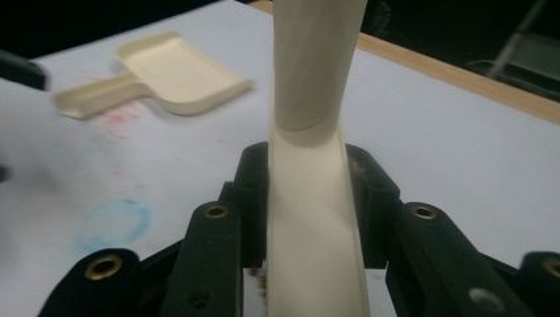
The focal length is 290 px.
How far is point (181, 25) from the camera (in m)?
0.46
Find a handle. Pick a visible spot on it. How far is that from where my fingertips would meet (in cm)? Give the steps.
Where the fingertips would meet: pixel (302, 180), depth ~ 11.2 cm
Handle: pixel (86, 101), depth ~ 28.6 cm
Forward = object depth - fingertip depth = 28.6 - 11.2 = 17.4 cm
Right of the fingertips ~ -20.2 cm
Down from the fingertips ~ -6.7 cm
Distance = sqrt(forward**2 + right**2 + down**2) = sqrt(17.4**2 + (-20.2)**2 + (-6.7)**2) = 27.5 cm
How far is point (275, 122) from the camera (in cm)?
10.9
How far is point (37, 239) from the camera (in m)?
0.20
